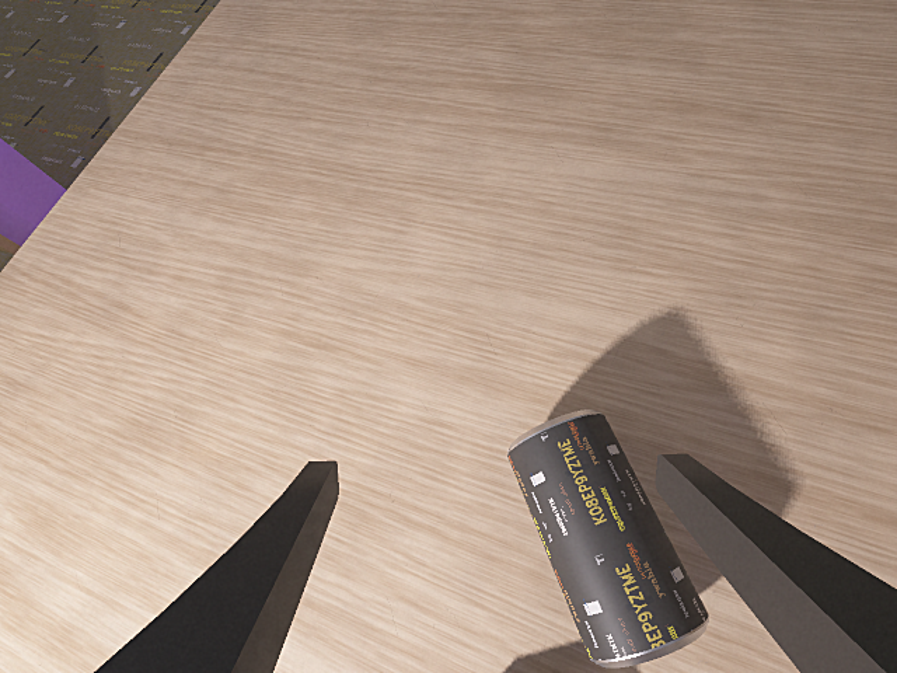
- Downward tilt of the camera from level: 64 deg
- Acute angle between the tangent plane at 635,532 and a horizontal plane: 23 deg
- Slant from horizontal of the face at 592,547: 20 deg
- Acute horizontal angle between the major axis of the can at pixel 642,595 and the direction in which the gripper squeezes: 72 deg
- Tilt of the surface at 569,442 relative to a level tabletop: 3 deg
